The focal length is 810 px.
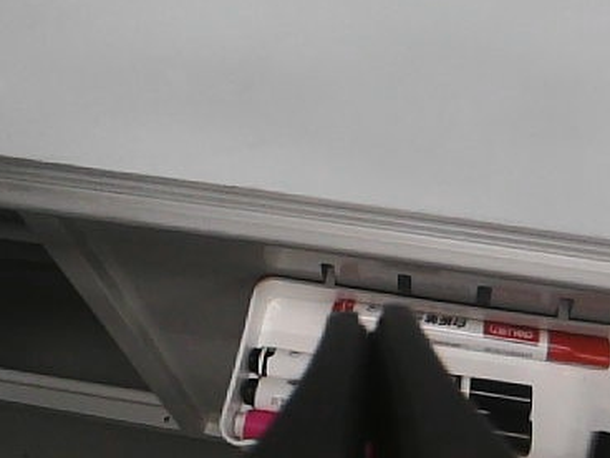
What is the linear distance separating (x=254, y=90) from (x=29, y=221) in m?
0.11

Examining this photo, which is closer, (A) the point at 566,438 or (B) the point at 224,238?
(B) the point at 224,238

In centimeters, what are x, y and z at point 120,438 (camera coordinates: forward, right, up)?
(113.8, -24.1, -27.3)

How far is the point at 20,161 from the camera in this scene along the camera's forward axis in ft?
1.05

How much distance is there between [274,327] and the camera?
44.2 centimetres

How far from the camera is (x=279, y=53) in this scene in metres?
0.28

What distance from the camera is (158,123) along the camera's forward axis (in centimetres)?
29.8

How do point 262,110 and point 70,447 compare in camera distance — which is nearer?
point 262,110

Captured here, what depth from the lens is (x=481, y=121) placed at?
0.27 m

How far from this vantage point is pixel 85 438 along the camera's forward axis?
114.0cm

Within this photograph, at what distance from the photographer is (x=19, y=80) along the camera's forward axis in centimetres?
30.5

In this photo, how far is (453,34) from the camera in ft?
0.84

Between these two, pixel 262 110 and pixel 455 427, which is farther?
pixel 262 110

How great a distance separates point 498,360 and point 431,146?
0.596 ft

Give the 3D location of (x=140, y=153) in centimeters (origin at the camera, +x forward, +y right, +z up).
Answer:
(30.5, -6.0, 2.8)

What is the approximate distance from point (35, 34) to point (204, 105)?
0.07 m

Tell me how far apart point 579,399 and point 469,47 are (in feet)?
0.75

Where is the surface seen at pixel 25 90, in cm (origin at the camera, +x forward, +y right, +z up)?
(30.6, -10.2, 5.1)

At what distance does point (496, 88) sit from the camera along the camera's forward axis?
0.26 m

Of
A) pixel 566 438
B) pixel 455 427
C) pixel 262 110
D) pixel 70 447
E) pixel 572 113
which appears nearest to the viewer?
pixel 455 427

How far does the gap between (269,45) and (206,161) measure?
51mm

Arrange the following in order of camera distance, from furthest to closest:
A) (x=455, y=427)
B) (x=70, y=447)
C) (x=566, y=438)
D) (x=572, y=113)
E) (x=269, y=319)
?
1. (x=70, y=447)
2. (x=269, y=319)
3. (x=566, y=438)
4. (x=572, y=113)
5. (x=455, y=427)

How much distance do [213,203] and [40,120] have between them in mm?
72
